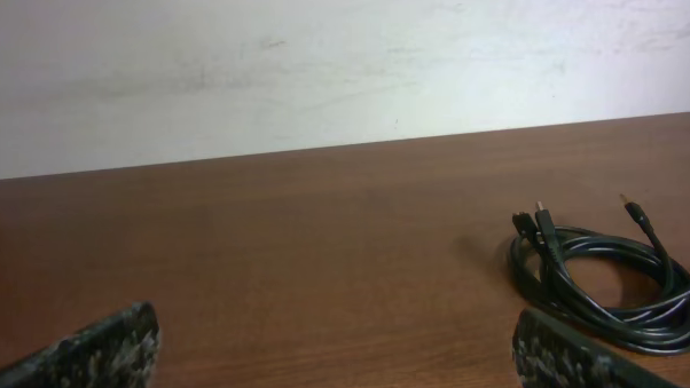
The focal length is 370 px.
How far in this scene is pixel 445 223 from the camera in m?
0.414

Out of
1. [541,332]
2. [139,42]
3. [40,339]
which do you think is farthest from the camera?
[139,42]

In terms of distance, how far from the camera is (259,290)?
0.343 m

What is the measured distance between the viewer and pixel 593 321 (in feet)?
0.888

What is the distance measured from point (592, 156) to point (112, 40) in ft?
2.310

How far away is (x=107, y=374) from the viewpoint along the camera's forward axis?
0.075 meters

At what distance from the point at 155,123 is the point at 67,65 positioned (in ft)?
0.449

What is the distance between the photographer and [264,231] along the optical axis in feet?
1.389

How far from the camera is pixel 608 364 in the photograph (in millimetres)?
66

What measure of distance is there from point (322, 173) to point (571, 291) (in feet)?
1.132

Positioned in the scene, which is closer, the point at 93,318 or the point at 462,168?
the point at 93,318

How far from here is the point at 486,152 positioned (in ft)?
1.851

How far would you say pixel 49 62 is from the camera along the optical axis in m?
0.528

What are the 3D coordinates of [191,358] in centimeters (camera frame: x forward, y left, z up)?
(28.5, 11.8, -12.7)

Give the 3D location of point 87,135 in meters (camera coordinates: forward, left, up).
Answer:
(0.586, 0.410, 0.093)

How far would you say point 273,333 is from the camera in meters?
0.300

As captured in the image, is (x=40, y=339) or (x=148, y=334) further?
(x=40, y=339)

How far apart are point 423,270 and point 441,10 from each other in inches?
15.46

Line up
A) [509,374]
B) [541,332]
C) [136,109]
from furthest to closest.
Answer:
[136,109] > [509,374] > [541,332]

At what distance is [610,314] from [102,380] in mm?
315

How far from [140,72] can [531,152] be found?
1.945 ft

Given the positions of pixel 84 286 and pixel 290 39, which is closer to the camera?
pixel 84 286

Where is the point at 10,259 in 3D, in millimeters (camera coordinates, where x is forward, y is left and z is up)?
(411, 374, -73)
